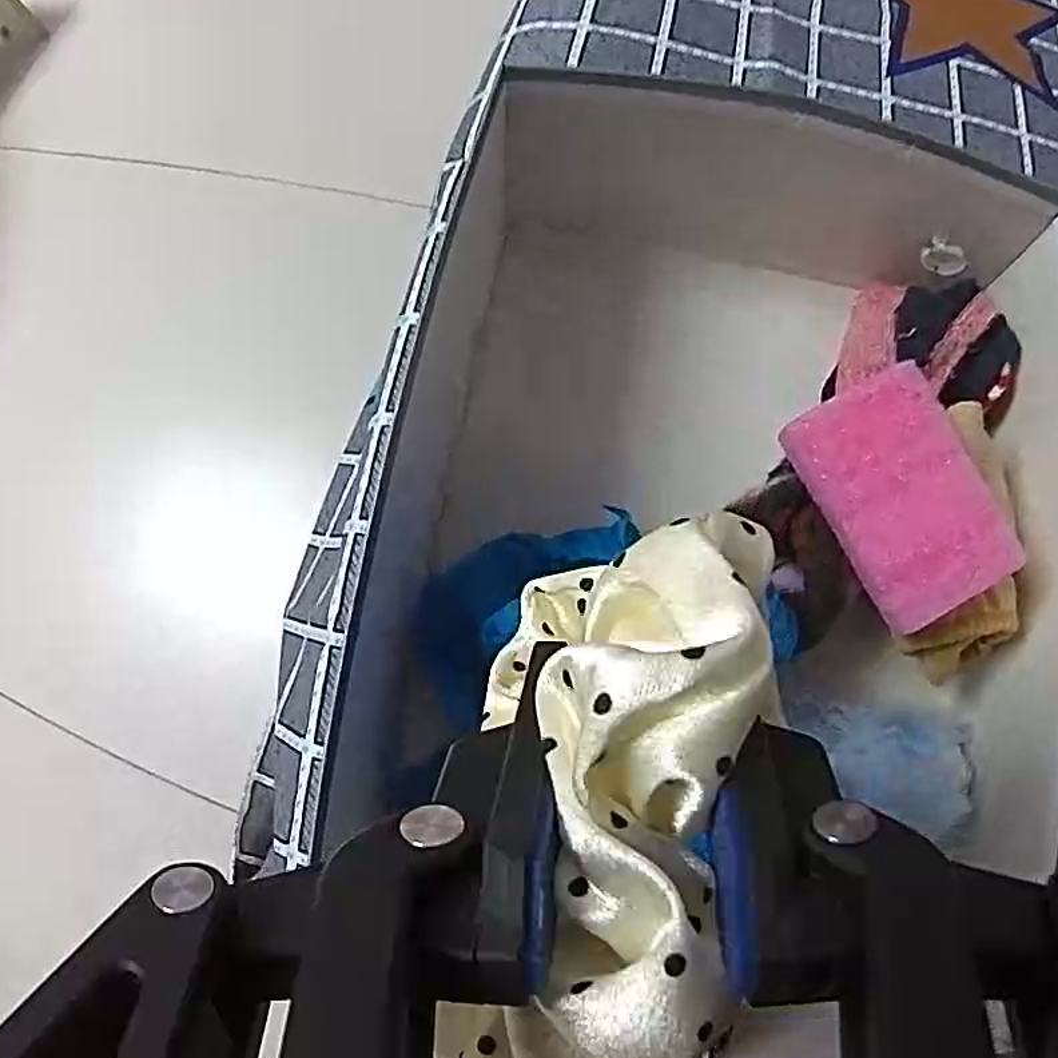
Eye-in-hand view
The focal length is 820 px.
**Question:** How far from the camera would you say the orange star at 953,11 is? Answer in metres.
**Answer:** Somewhere near 0.393 metres.

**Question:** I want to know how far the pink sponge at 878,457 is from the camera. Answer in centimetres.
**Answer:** 22.0 centimetres, roughly.

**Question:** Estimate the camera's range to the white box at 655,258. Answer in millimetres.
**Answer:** It's roughly 324 millimetres from the lens.

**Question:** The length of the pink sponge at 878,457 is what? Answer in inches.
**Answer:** close to 2.7 inches

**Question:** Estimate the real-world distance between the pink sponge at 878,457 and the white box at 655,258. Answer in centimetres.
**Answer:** Close to 14.4 centimetres.

